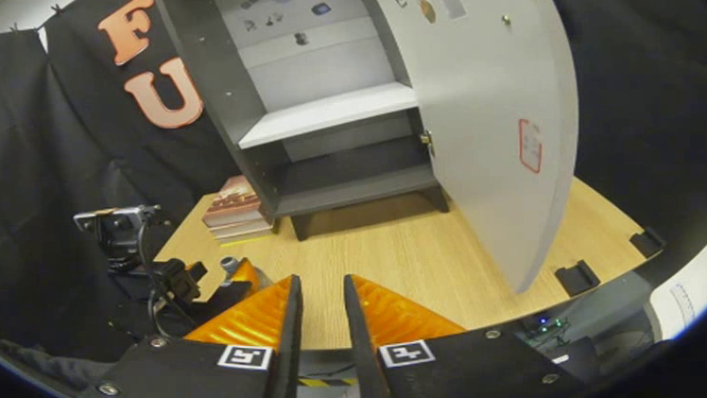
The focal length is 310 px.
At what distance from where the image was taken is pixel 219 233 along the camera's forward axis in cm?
82.4

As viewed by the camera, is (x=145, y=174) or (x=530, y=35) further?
(x=145, y=174)

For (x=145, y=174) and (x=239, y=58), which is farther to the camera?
(x=145, y=174)

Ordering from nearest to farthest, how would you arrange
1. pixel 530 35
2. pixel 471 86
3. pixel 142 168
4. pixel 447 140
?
pixel 530 35 < pixel 471 86 < pixel 447 140 < pixel 142 168

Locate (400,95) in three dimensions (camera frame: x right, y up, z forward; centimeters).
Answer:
(11.4, 26.9, 65.6)

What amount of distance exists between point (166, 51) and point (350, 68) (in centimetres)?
66.4

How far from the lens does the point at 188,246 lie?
872 millimetres

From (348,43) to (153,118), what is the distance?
78.8 centimetres

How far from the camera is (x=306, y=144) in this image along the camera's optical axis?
1.017 metres

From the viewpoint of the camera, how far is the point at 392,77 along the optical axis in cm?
90.6

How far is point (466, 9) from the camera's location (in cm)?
21.3

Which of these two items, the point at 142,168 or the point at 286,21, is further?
the point at 142,168

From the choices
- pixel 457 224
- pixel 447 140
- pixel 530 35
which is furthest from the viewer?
pixel 457 224

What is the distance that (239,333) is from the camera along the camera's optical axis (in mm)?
92

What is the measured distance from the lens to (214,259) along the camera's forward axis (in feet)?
2.558

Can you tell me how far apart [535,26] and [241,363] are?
244 mm

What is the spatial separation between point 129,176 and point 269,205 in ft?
2.645

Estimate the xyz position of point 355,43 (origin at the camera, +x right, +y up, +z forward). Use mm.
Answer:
(21, 550, 831)

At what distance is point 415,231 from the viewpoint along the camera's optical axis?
0.693 metres

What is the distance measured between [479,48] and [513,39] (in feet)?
0.216

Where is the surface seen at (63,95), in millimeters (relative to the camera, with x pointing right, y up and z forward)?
(-1135, 428, 700)

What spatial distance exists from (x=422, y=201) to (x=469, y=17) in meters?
0.600

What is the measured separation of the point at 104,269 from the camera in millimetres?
1022
